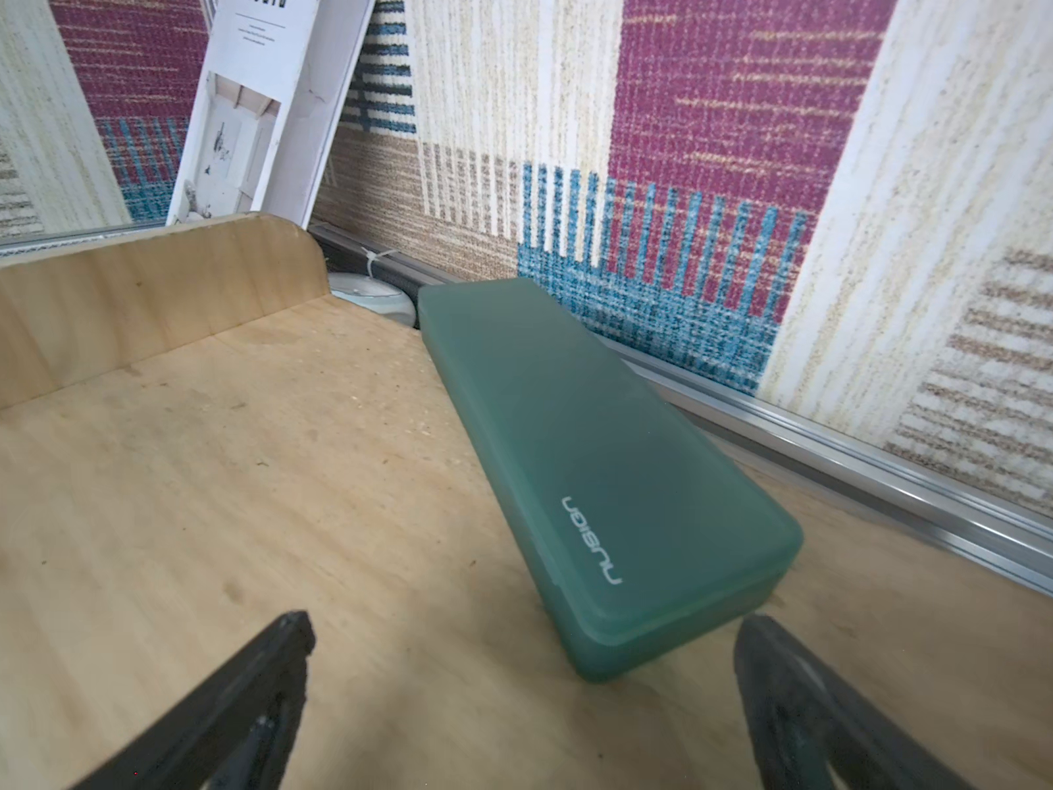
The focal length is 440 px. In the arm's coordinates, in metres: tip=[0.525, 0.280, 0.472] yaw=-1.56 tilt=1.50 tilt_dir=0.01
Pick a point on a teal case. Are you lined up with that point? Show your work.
Teal case: pixel (659, 544)
Spot straight below the gripper: (521, 711)
Gap right in the image ≈ 0.034 m
Gap up in the image ≈ 0.028 m
Image right, in the arm's axes = (cos(yaw), sin(yaw)) = (cos(-1.56), sin(-1.56)) = (0.011, -1.000)
Image up, in the arm's axes = (-sin(yaw), cos(yaw)) = (1.000, 0.011)
Move = gap right × image right + gap up × image up = 0.034 × (0.011, -1.000) + 0.028 × (1.000, 0.011) = (0.028, -0.034) m
New position = tip + move = (0.525, 0.280) + (0.028, -0.034) = (0.553, 0.246) m
Distance to move = √(0.028² + (-0.034)²) = 0.044 m
Lined up (within 0.02 m)? 0.044 ≥ 0.02, so no
